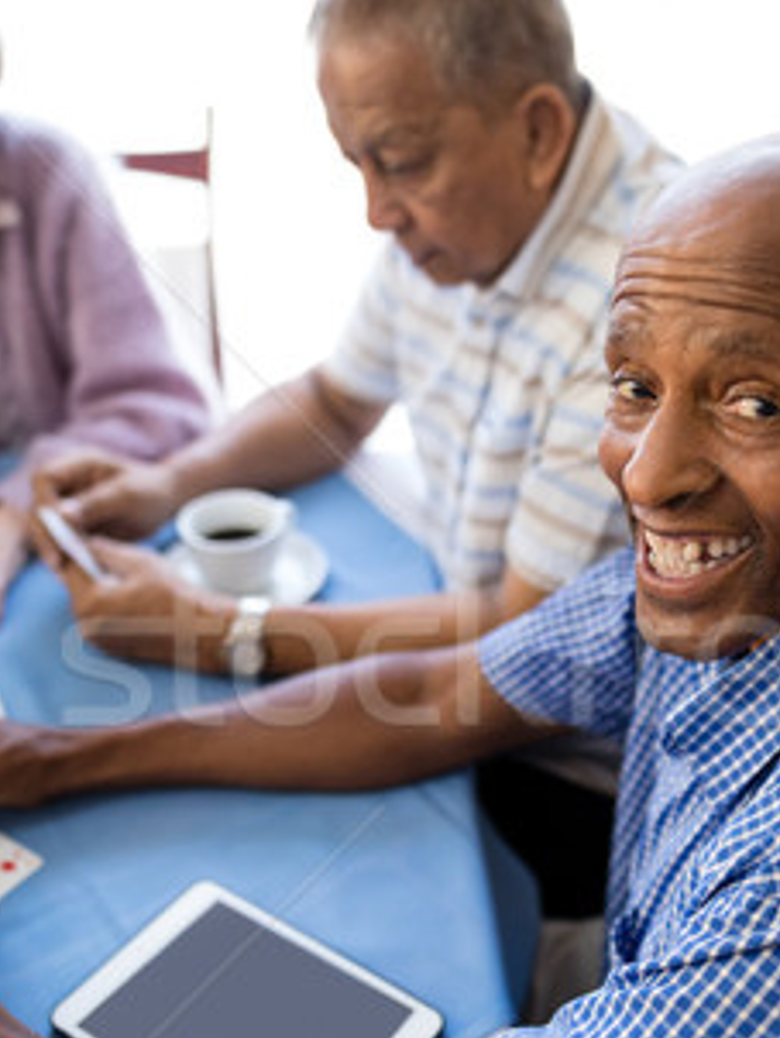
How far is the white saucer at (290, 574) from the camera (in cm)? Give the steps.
Endpoints: (167, 567), (324, 548)
Actual span ≈ 18.9 cm
Apparent span = √((324 - 167)² + (567 - 548)²) = 158 px
Focal length ≈ 1020 px
Depth = focal length × actual span / apparent span = 1020 × 18.9 / 158 = 122.0 cm
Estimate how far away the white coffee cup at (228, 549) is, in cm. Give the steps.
Endpoints: (176, 529), (292, 529)
Actual span ≈ 13.3 cm
Apparent span = 292 - 176 = 116 px
Depth = focal length × actual span / apparent span = 1020 × 13.3 / 116 = 116.9 cm
